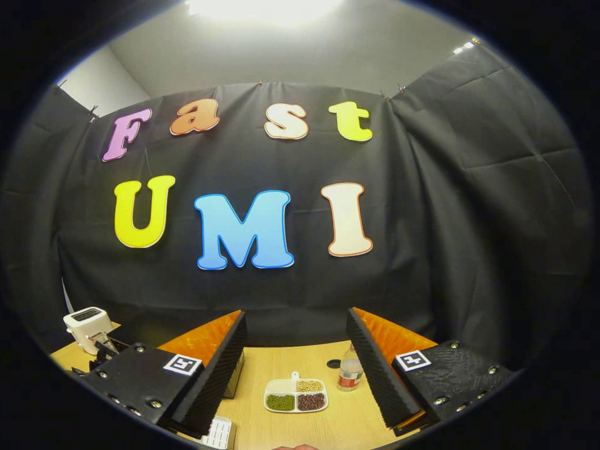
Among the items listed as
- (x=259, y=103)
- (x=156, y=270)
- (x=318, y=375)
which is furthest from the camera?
(x=259, y=103)

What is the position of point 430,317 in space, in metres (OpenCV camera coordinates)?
(0.557, 0.433, 0.621)

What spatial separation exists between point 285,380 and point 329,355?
18.8 centimetres

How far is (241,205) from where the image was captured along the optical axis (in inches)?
26.33

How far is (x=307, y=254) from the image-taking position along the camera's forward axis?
68.1 centimetres

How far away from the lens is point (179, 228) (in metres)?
0.620

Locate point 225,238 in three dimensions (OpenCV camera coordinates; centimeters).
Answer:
(-25.4, 5.2, 65.4)

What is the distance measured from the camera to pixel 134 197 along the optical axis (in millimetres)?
575

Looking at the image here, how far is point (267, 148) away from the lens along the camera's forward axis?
0.701 m

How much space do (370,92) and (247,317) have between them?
4.386 feet

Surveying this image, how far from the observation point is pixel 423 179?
0.699 meters

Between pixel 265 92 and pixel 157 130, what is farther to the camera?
pixel 265 92

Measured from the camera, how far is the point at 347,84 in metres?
0.815

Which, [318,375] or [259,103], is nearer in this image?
[318,375]

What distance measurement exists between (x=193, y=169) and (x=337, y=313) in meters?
0.804

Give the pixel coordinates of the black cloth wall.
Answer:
(454,219)

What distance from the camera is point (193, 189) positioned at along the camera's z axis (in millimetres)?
642

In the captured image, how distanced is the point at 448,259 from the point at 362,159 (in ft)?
1.842
